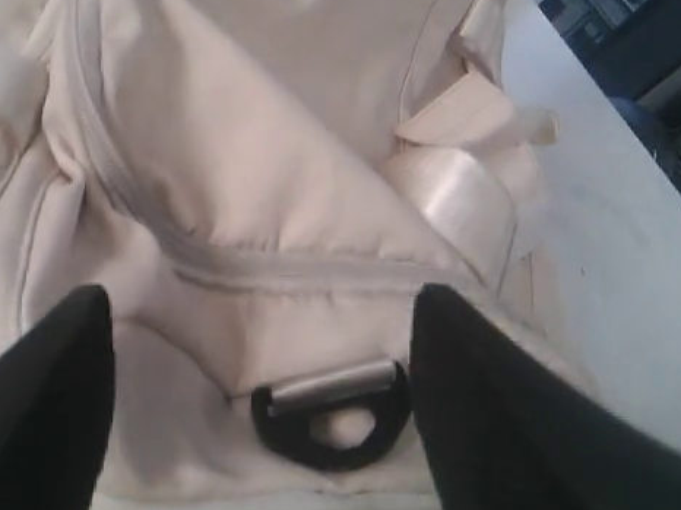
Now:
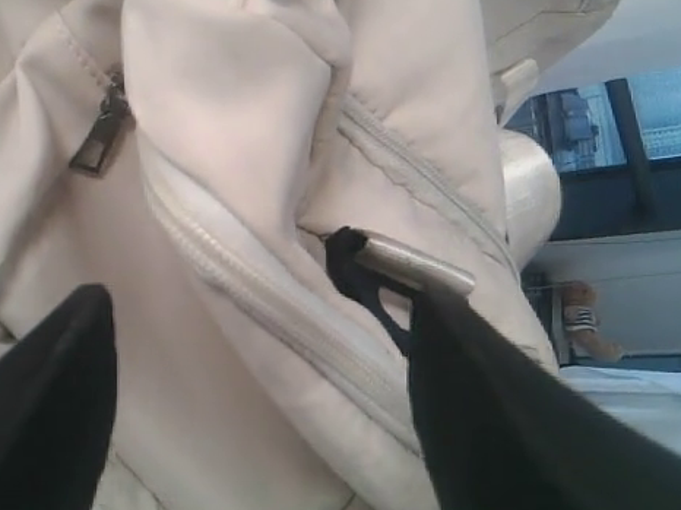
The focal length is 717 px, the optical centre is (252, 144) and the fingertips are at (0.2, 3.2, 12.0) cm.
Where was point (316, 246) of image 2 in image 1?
[245, 410]
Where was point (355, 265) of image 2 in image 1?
[273, 417]
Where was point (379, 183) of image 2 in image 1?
[291, 309]
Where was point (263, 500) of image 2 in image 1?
out of view
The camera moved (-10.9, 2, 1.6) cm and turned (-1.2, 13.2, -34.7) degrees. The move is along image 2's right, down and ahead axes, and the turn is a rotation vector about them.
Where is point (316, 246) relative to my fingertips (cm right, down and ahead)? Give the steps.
In image 1: (245, 410)
Lens distortion: small
Corrected for the turn = (245, 410) rotated by (1.2, -13.2, 34.7) degrees = (-68, 304)
Disparity in x = -68 - 316 = -384 px
Pixels from centre = -68 - 252 = -320 px
Depth = (focal length * move right - pixels from centre * move ahead) / disparity = (717 * (-10.9) - (-320) * 1.6) / (-384) = (-7815.3 - (-512)) / (-384) = -7303.3 / (-384) = 19.0 cm
Right of the camera = (x - centre x) * depth / focal length = (316 - 252) * 19.0 / 717 = 1.7 cm
Down from the camera = (y - centre y) * depth / focal length = (246 - 144) * 19.0 / 717 = 2.7 cm
From the fingertips = (right, down, depth) - fingertips = (1.7, 2.7, 19.0) - (0.2, 3.2, 12.0) = (1.5, -0.5, 7.0) cm
Between the fingers? no
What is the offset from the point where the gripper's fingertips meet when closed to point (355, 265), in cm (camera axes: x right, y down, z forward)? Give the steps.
In image 1: (273, 417)
Lens distortion: small
Corrected for the turn = (273, 417) rotated by (1.2, -13.2, 34.7) degrees = (-47, 325)
Disparity in x = -47 - 355 = -402 px
Pixels from centre = -47 - 252 = -299 px
Depth = (focal length * move right - pixels from centre * move ahead) / disparity = (717 * (-10.9) - (-299) * 1.6) / (-402) = (-7815.3 - (-478.4)) / (-402) = -7336.9 / (-402) = 18.3 cm
Right of the camera = (x - centre x) * depth / focal length = (355 - 252) * 18.3 / 717 = 2.6 cm
Down from the camera = (y - centre y) * depth / focal length = (265 - 144) * 18.3 / 717 = 3.1 cm
From the fingertips = (right, down, depth) - fingertips = (2.6, 3.1, 18.3) - (0.2, 3.2, 12.0) = (2.4, -0.1, 6.3) cm
Between the fingers? no
